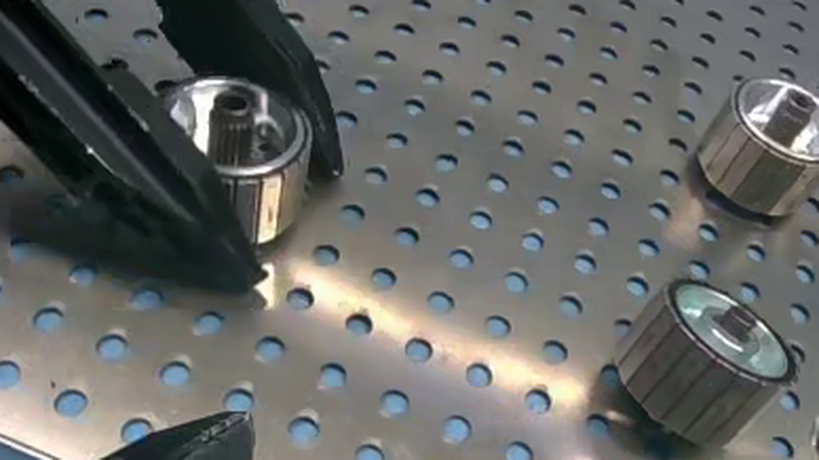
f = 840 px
Q: Determine the physical width of the metal roller located at (699,359). Answer in a sentence.
A: The breadth of the metal roller located at (699,359) is about 37 mm.
Q: What's the camera depth reading for the metal roller located at (699,359)? Answer in a sentence.
A: The camera depth at the metal roller located at (699,359) is 194 mm.
